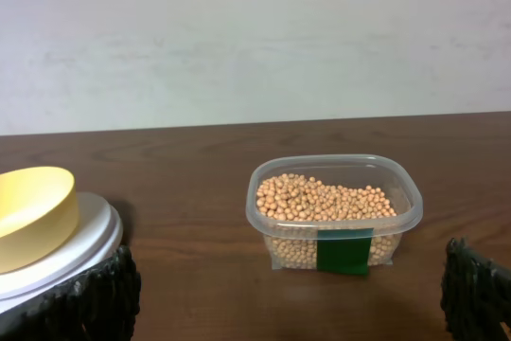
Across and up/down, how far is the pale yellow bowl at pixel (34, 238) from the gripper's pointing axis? Left by 214 millimetres and down by 90 millimetres.
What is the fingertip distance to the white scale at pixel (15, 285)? Roughly 293 millimetres.
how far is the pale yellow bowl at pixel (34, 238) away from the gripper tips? About 269 millimetres.
